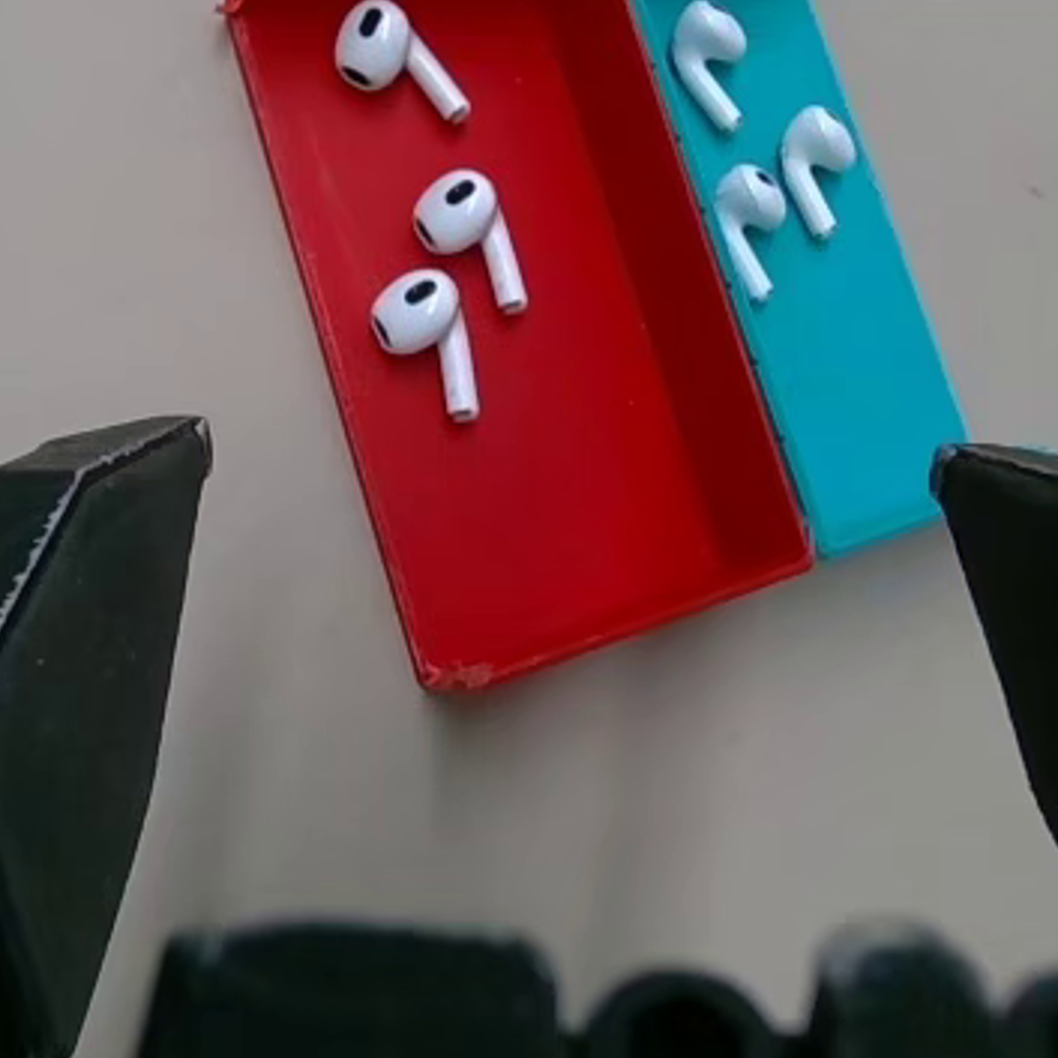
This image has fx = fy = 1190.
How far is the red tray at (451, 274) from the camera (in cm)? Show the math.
True span ≈ 7.8 cm
Opposite edges: (315, 315), (694, 203)
Span in pixels = √((694 − 315)² + (315 − 203)²) = 395 px
Depth = focal length × true span / span in pixels = 1190 × 7.8 / 395 = 23.5 cm
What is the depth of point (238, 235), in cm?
23.2
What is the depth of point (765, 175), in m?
0.265
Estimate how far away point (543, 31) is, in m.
0.262
